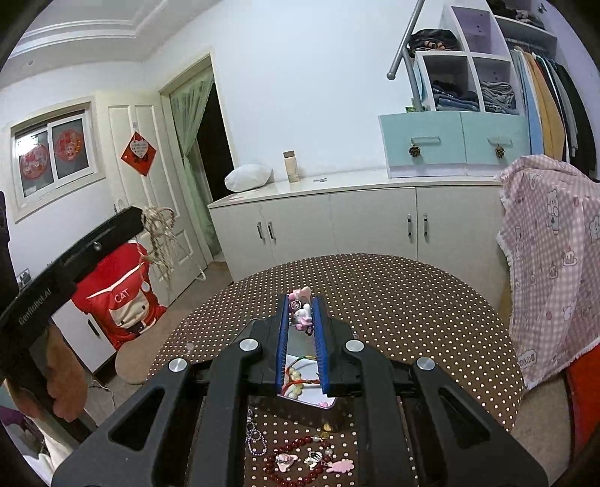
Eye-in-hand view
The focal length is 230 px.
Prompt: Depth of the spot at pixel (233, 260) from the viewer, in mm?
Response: 1448 mm.

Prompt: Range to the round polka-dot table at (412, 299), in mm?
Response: 343 mm.

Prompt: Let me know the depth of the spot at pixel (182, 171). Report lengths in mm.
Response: 2094 mm.

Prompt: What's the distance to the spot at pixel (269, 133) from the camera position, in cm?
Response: 145.6 cm.

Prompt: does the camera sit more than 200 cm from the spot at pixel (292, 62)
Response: No.

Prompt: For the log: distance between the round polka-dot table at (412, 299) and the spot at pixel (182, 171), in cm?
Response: 239.9 cm.

